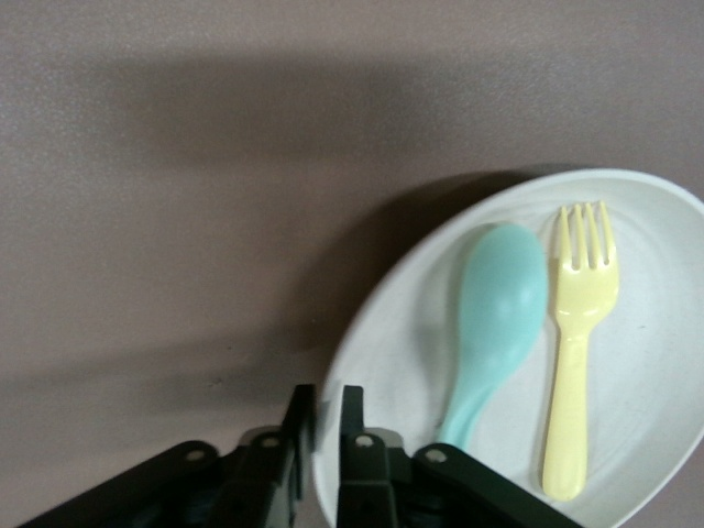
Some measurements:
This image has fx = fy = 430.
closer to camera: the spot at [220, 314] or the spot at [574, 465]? the spot at [220, 314]
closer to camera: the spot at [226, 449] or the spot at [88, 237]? the spot at [88, 237]
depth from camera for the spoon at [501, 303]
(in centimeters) 15.3 centimetres
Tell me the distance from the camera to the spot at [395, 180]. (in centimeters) 15.7 centimetres
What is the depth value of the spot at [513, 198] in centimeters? 15.5 centimetres
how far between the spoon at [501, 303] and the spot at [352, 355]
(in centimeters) 5.8 centimetres
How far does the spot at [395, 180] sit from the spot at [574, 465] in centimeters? 17.3 centimetres
